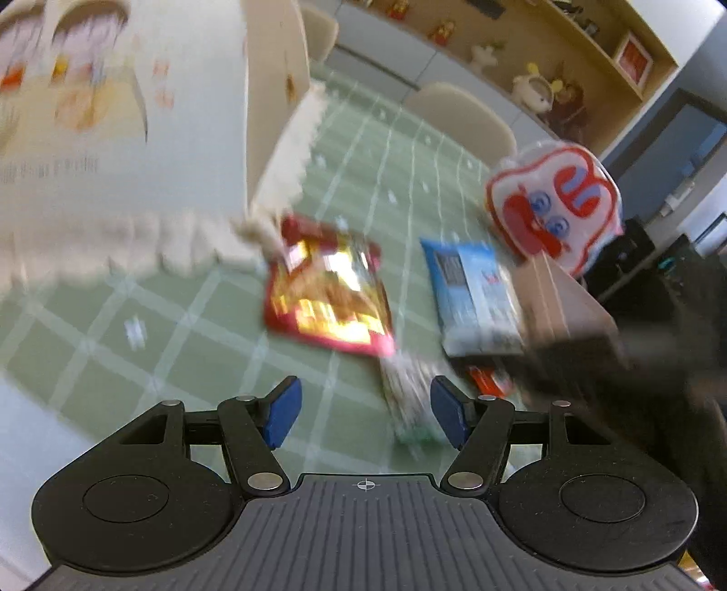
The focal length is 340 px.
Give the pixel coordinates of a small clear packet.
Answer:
(409,404)

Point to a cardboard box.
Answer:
(559, 295)

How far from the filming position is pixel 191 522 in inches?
1.77

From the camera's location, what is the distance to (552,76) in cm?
112.7

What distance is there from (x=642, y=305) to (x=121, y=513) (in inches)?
99.47

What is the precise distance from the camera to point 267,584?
3.5 cm

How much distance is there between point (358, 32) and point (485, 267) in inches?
47.43

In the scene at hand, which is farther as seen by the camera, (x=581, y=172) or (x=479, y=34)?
(x=479, y=34)

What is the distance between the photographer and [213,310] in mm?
206

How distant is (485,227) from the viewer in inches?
20.28

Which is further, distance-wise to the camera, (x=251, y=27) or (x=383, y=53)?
(x=383, y=53)

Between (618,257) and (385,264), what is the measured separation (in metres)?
2.307

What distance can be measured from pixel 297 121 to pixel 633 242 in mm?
2368

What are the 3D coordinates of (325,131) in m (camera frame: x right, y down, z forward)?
(-0.054, -0.240, 0.438)

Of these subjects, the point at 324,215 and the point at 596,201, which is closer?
the point at 324,215

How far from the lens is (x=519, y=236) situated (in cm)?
48.5

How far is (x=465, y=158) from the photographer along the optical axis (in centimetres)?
62.3

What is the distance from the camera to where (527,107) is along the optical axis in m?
1.168

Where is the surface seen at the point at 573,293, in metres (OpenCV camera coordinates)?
(0.305, -0.010, 0.427)
